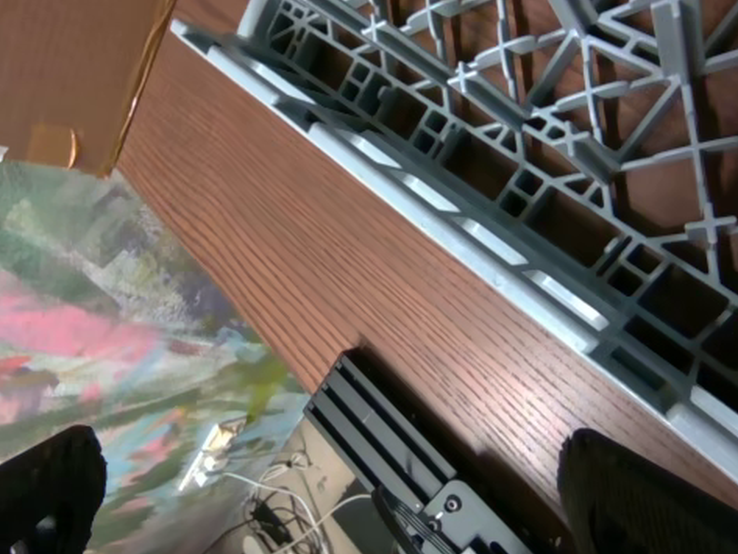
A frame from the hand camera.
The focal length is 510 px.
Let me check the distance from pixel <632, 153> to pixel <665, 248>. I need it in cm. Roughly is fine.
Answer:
I get 5 centimetres.
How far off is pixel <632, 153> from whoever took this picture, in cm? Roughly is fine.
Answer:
Pixel <632, 153> sits about 25 centimetres away.
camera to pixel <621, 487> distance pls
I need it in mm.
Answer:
Somewhere near 77 millimetres.
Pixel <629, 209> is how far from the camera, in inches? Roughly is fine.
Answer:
I'd estimate 10 inches.
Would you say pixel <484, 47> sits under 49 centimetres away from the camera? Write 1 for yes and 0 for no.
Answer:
1
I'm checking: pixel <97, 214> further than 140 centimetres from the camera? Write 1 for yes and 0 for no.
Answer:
0
